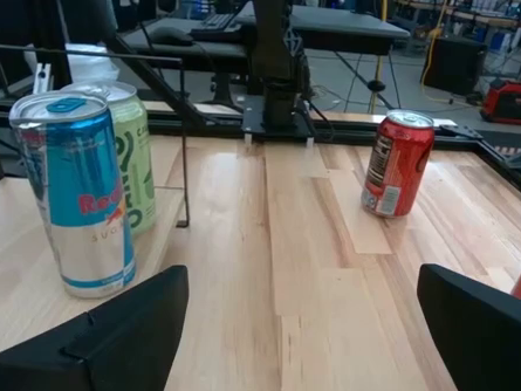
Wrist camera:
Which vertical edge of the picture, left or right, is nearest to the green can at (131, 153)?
left
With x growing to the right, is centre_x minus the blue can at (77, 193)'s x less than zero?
no
